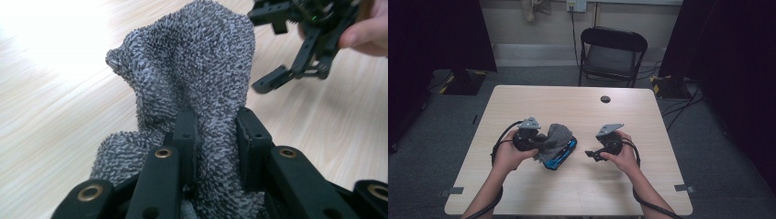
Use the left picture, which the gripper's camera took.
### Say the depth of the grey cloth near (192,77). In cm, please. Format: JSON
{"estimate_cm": 8.9}

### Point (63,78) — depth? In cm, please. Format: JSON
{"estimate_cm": 25.2}

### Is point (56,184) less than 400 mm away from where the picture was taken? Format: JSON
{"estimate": true}

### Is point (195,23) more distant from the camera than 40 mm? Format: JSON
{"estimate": true}

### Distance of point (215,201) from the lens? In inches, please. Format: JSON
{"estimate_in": 2.7}

